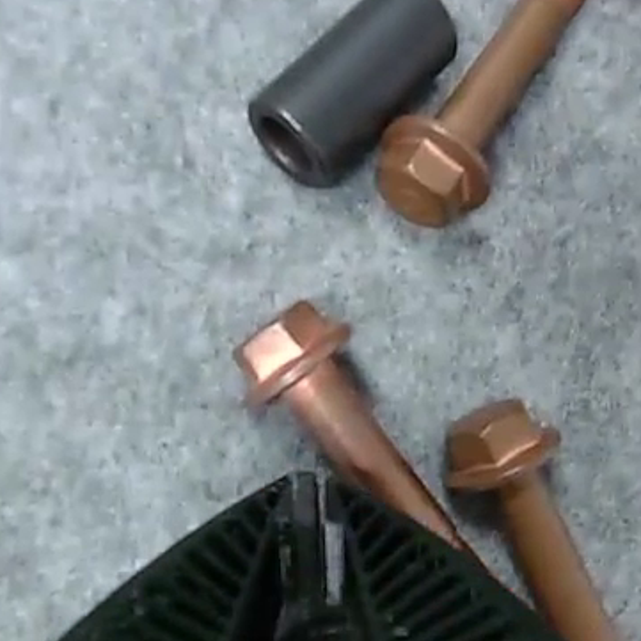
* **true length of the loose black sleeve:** 4 centimeters.
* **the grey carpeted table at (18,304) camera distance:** 12 centimeters.
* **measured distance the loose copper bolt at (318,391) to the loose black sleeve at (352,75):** 5 centimeters.
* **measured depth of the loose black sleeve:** 12 centimeters.
